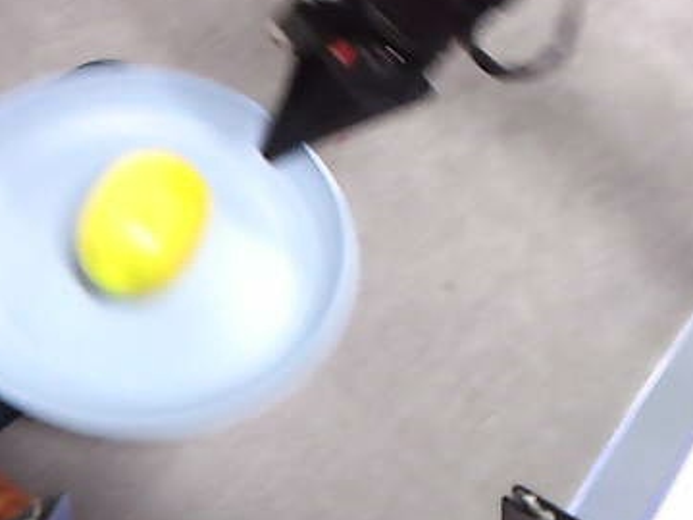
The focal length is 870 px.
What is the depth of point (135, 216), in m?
0.421
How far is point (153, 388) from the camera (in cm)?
44.0
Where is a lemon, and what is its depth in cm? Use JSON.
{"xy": [145, 214], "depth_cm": 42.2}
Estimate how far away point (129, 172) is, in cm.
42.5
